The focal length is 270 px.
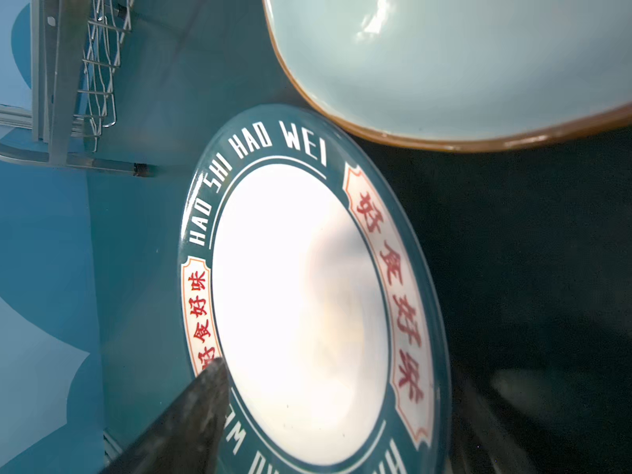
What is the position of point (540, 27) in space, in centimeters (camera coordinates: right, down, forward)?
(5.9, -5.1, 6.4)

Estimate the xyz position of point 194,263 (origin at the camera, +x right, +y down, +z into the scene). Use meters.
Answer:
(-0.090, 0.018, 0.204)

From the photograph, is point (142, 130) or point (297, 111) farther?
point (142, 130)

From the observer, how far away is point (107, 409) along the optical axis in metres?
0.638

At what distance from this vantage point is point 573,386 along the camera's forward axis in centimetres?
7.3

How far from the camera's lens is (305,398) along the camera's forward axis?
0.453 ft

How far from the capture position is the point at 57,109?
0.224m

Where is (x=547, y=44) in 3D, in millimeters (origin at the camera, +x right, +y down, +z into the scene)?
(59, -46, 64)

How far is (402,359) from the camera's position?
0.093 m

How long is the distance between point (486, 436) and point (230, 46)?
0.756 feet

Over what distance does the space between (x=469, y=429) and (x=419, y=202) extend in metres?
0.066

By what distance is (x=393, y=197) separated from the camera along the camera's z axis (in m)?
0.086

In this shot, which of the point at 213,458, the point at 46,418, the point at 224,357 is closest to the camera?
the point at 213,458

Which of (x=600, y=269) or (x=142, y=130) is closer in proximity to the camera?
(x=600, y=269)

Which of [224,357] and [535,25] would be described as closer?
[535,25]

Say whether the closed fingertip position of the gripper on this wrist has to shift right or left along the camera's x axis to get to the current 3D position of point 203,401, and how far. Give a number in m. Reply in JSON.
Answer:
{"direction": "left", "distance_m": 0.035}

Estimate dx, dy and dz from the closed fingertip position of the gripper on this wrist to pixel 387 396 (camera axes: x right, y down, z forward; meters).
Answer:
(0.023, 0.010, 0.004)

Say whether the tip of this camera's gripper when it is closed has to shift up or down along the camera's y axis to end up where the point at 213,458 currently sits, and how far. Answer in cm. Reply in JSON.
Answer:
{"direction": "down", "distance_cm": 1.8}

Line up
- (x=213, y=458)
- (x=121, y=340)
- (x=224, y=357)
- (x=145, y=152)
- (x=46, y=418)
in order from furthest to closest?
(x=46, y=418) > (x=121, y=340) > (x=145, y=152) > (x=224, y=357) > (x=213, y=458)

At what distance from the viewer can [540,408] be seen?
3.09 inches

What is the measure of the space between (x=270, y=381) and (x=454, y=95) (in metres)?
0.158

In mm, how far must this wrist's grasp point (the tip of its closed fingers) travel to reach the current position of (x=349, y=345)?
22

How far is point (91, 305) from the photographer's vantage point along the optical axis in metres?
0.682

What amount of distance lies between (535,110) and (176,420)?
116 millimetres

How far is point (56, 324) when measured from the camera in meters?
0.637

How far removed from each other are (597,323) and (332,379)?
95 mm

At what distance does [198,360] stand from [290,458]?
0.098 metres
